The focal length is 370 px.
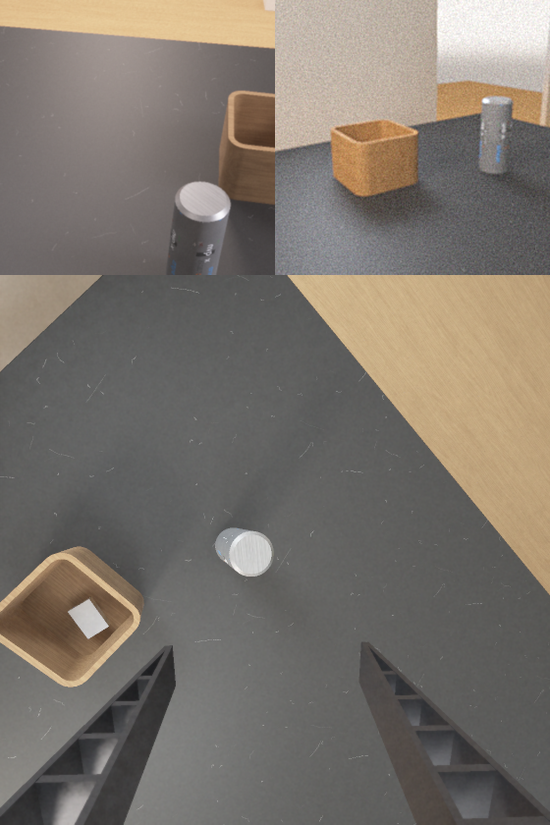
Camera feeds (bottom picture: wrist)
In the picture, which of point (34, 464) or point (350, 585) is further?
point (350, 585)

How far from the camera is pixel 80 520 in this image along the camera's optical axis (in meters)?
0.492

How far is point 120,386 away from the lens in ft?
1.611

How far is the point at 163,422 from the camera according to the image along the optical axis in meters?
0.510

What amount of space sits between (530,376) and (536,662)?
1.389 m

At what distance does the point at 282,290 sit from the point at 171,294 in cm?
16.0

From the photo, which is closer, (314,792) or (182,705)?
(182,705)

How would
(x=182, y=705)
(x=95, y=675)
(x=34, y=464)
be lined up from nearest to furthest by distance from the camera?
1. (x=34, y=464)
2. (x=95, y=675)
3. (x=182, y=705)

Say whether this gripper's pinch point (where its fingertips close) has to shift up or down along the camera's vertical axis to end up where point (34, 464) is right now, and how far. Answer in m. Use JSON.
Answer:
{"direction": "up", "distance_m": 0.152}

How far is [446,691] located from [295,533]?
1.393 ft

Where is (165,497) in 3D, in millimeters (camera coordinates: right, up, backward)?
(-154, 74, -519)

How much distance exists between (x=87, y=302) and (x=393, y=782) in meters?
0.894

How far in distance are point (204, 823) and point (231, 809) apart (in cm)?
4.5

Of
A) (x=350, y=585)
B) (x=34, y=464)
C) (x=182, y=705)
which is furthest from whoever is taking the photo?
(x=350, y=585)

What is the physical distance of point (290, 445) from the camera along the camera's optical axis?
22.19 inches

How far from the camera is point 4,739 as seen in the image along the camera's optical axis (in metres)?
0.490

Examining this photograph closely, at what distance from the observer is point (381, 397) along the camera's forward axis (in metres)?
0.599

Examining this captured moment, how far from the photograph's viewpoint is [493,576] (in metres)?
0.698

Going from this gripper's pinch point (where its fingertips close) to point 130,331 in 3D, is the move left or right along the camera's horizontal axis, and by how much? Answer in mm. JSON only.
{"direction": "left", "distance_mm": 187}

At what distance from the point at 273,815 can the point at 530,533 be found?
1.635 meters

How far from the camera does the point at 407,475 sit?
0.626 metres

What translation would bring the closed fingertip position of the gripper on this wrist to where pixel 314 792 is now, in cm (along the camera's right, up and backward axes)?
(6.9, -37.0, -49.3)

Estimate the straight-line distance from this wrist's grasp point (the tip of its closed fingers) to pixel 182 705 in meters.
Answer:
0.477

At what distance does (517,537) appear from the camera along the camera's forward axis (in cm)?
163.8

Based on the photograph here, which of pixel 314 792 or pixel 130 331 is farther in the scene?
pixel 314 792

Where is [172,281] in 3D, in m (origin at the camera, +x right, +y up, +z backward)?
(-0.138, 0.361, -0.497)

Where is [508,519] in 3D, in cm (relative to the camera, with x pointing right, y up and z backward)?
(101.8, 13.1, -161.3)
